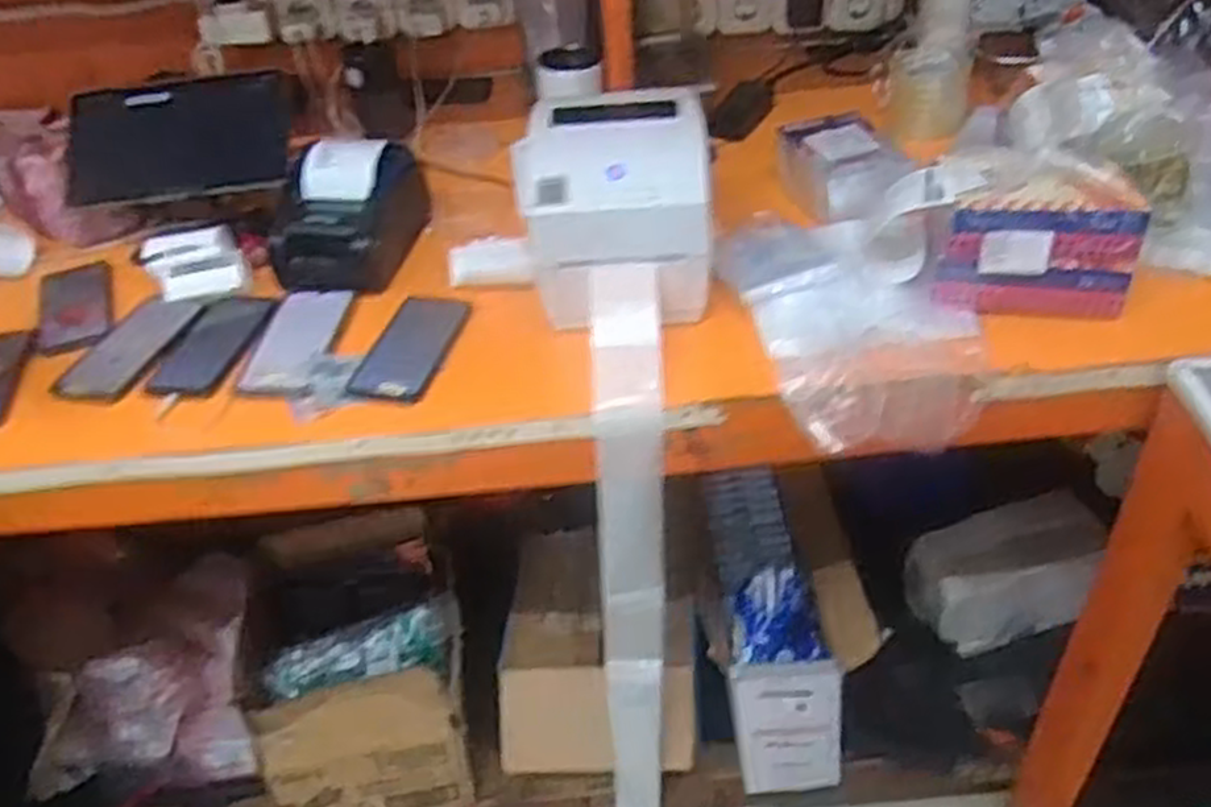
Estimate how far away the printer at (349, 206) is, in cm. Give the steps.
Edge pixels: (273, 221), (429, 220)
Actual span parallel to the image plane ≈ 17.2 cm
Apparent span = sqrt((429 - 273)^2 + (221 - 220)^2) = 156 px
Focal length ≈ 1010 px
Distance from the camera = focal length * actual span / apparent span = 1010 * 17.2 / 156 = 111.4 cm
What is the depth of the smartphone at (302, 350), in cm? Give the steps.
Edge pixels: (237, 392), (354, 295)
Actual span parallel to the image plane ≈ 15.2 cm
Apparent span = sqrt((354 - 237)^2 + (392 - 295)^2) = 152 px
Distance from the camera = focal length * actual span / apparent span = 1010 * 15.2 / 152 = 101.0 cm
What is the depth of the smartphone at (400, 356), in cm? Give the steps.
Edge pixels: (445, 298), (377, 400)
Actual span parallel to the image plane ≈ 12.1 cm
Apparent span = sqrt((445 - 377)^2 + (400 - 298)^2) = 123 px
Distance from the camera = focal length * actual span / apparent span = 1010 * 12.1 / 123 = 99.4 cm
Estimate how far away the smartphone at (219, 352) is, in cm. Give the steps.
Edge pixels: (256, 297), (168, 394)
Actual span parallel to the image plane ≈ 13.4 cm
Apparent span = sqrt((256 - 168)^2 + (394 - 297)^2) = 131 px
Distance from the camera = focal length * actual span / apparent span = 1010 * 13.4 / 131 = 103.3 cm
